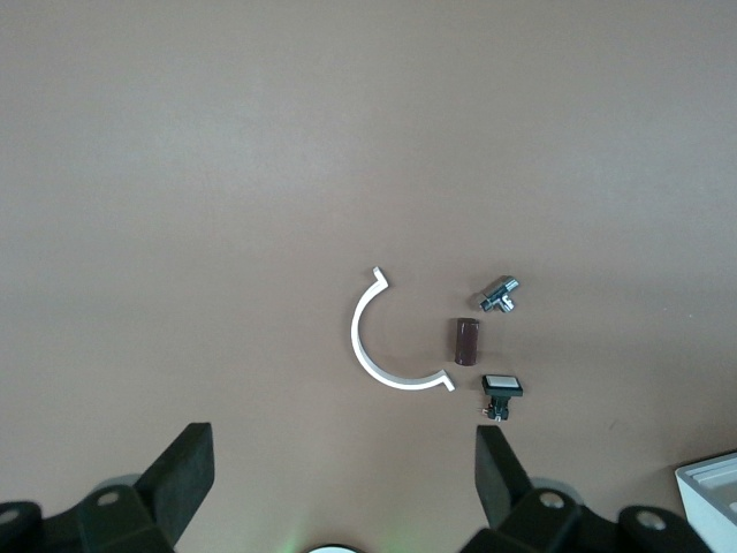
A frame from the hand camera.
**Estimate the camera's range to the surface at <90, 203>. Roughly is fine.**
62 centimeters

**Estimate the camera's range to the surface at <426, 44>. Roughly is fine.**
56 centimeters

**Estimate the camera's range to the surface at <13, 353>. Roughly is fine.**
66 centimeters

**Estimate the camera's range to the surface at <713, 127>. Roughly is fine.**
57 centimeters

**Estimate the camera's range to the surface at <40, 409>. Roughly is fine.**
67 centimeters

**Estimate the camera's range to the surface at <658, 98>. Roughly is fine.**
56 centimeters

